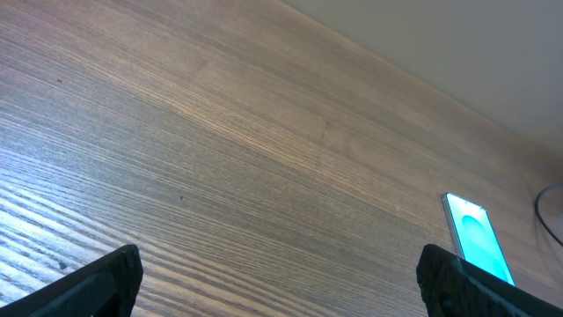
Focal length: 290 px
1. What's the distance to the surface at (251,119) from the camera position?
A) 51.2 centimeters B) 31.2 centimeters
B
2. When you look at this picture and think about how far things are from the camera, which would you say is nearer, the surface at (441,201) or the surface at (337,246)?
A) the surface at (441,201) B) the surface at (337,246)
B
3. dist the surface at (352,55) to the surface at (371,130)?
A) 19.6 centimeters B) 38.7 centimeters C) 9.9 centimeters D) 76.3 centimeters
A
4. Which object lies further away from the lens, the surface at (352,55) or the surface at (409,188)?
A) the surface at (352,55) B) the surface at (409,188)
A
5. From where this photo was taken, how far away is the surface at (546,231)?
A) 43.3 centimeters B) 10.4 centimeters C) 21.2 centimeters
A
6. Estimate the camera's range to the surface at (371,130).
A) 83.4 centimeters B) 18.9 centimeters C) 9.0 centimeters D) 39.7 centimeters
D
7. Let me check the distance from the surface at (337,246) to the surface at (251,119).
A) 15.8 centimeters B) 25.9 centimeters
A
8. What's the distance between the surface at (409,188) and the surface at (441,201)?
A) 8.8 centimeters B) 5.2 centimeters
B
